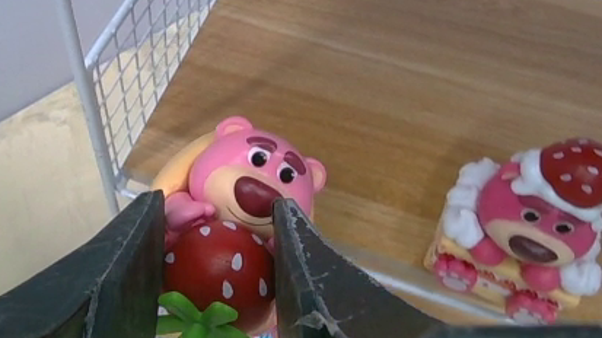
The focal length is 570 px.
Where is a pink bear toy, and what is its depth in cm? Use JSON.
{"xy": [229, 175], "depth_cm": 15.0}
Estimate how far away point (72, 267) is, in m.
0.10
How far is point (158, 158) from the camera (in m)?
0.24
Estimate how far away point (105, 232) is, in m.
0.11
